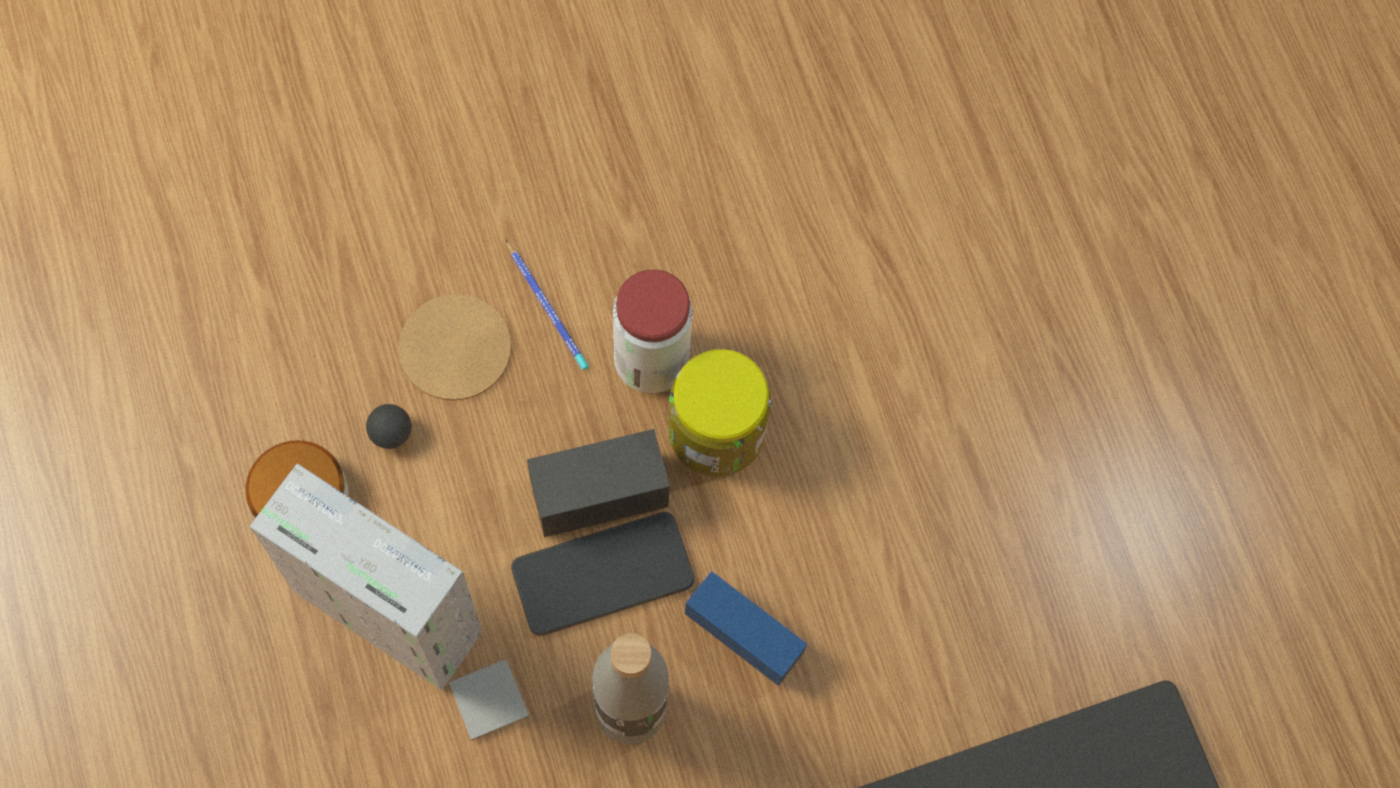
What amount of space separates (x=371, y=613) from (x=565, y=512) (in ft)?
0.72

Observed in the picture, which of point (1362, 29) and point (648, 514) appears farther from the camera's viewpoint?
point (1362, 29)

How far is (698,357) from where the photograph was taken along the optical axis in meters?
1.70

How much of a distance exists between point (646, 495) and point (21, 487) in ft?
1.80

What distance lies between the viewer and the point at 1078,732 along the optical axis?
5.592ft

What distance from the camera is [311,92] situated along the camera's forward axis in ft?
6.20

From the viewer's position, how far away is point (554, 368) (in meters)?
1.81

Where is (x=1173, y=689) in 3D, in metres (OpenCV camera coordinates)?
(0.404, 0.252, 1.719)

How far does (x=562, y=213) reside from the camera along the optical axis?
6.098 ft

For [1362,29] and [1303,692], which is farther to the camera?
[1362,29]

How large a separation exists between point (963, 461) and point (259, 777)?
2.184 feet

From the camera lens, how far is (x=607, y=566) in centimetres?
174.2

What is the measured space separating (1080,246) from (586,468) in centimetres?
51.5

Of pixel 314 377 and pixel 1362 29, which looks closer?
pixel 314 377

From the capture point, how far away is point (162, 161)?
1863mm

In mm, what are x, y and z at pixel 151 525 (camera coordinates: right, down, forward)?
(-477, 114, 1749)

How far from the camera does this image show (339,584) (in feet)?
4.98
